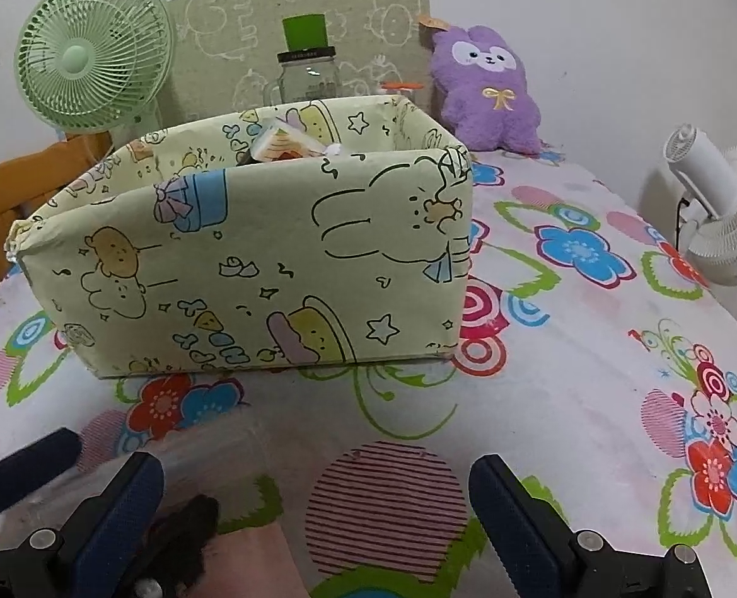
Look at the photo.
Let me know the depth of the spot at pixel (65, 227). 11.3cm
The spot at pixel (425, 69) is it farther from camera than the spot at pixel (225, 195)? Reply YES or NO. YES
i need the depth for the spot at pixel (505, 341) 18.6cm
Find the real distance, not the image one, between the spot at pixel (27, 389) and the spot at pixel (505, 341). 28.6cm
please estimate depth for the spot at pixel (27, 389) 17.0cm
What's the camera depth reading for the spot at pixel (79, 578)? 4.5cm
